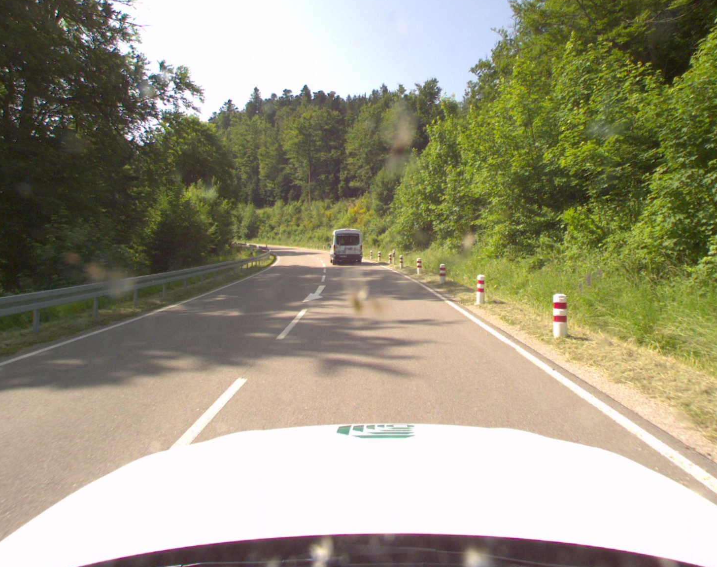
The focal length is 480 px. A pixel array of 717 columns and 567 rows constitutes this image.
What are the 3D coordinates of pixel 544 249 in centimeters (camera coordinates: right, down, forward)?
(598, -109, 1514)

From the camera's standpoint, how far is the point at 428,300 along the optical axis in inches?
512

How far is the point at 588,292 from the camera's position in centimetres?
1029

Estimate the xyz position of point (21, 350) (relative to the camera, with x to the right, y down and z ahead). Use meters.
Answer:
(-5.26, 1.01, 7.73)

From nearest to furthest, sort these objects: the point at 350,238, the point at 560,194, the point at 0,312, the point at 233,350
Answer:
the point at 233,350, the point at 0,312, the point at 560,194, the point at 350,238

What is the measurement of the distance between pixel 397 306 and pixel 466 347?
4.65m

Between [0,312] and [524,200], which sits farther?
[524,200]

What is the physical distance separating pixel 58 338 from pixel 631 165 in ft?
47.4

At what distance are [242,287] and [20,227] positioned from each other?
441 inches

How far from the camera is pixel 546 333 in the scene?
301 inches

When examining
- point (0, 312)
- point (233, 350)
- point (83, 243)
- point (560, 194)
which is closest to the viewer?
point (233, 350)

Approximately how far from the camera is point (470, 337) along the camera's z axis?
308 inches

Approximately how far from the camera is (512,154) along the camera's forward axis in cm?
1931

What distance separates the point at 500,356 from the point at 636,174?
9736mm

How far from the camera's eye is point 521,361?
6272 mm

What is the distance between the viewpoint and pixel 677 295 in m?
7.59

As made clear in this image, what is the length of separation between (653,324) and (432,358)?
382 centimetres

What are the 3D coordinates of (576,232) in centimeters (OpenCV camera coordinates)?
(667, -153, 1437)

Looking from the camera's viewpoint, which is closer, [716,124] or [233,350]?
[233,350]

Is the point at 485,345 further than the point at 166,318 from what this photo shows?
No

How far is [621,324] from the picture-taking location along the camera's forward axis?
861cm

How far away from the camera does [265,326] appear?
9210 millimetres

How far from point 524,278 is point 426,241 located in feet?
68.0
